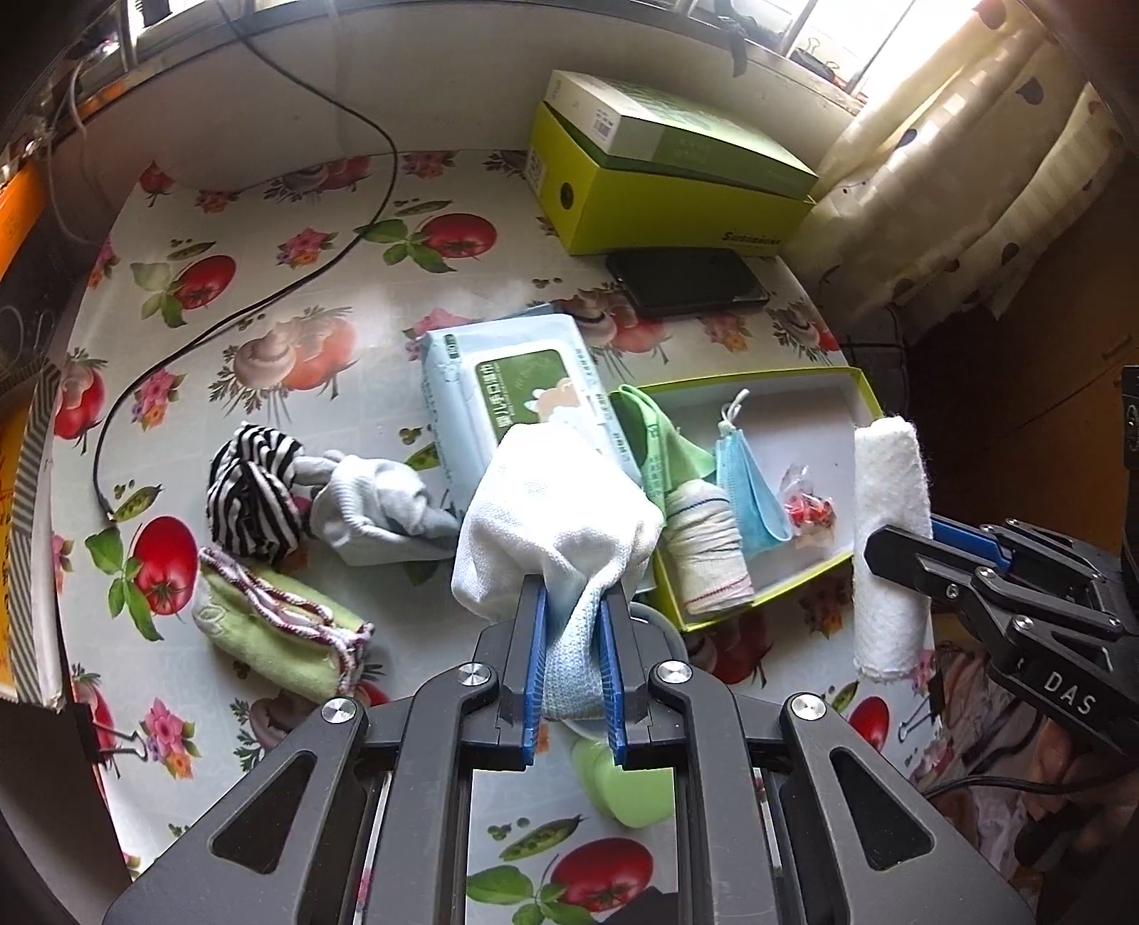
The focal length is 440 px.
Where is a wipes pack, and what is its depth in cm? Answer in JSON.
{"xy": [513, 385], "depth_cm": 22.2}
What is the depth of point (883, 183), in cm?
30.6
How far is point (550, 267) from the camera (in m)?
0.347
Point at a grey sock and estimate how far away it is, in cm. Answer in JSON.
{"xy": [378, 509], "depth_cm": 20.5}
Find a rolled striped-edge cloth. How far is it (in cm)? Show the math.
Pixel: (709, 548)
Opposite edges: (663, 561), (740, 534)
Size in the image = √((740 - 663)² + (561 - 534)²) = 82 px
Real size ≈ 4.9 cm
Distance from the camera = focal length · real size / size in the image = 440 · 4.9 / 82 = 26.3 cm
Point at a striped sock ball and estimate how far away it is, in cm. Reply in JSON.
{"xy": [250, 492], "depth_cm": 18.3}
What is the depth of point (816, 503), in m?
0.288
